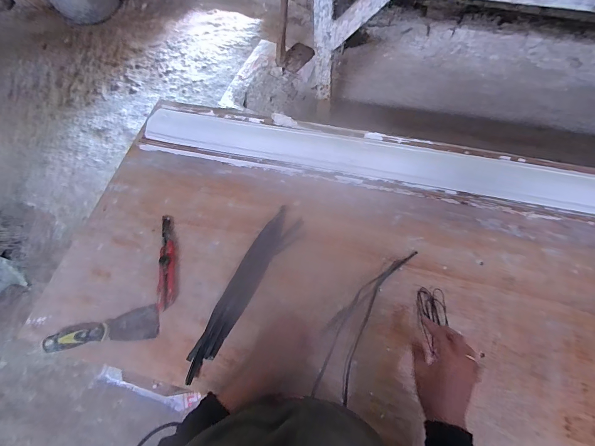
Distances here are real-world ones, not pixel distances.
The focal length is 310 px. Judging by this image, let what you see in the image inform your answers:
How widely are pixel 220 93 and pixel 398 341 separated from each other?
188.4cm

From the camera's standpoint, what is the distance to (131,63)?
202.7cm

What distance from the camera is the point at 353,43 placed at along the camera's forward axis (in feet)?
6.798

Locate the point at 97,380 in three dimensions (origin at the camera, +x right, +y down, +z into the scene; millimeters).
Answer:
(-810, 638, 1245)

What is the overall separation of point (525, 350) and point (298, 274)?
41.1 centimetres

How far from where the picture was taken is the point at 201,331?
1.802 ft

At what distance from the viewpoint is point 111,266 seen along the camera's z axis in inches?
23.58

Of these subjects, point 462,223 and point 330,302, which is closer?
point 330,302

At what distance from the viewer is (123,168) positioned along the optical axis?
0.689 m

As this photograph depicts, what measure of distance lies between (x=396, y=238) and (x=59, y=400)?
1451 mm

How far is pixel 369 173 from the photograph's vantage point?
62.2 cm

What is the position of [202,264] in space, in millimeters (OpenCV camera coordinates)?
(-183, 81, 595)

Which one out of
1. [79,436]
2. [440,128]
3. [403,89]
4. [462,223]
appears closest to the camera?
[462,223]

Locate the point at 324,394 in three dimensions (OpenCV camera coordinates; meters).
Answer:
(0.043, 0.278, 0.497)

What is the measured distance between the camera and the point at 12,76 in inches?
79.47

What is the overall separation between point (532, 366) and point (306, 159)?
1.766ft

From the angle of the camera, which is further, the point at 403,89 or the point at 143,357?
the point at 403,89

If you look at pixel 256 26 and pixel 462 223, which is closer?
pixel 462 223

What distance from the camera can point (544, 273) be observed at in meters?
0.580

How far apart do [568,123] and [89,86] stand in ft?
9.468

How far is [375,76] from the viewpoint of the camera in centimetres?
202.3

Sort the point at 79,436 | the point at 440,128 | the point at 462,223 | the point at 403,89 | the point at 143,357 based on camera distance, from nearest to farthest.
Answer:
the point at 143,357 → the point at 462,223 → the point at 79,436 → the point at 440,128 → the point at 403,89

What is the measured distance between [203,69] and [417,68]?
4.613ft
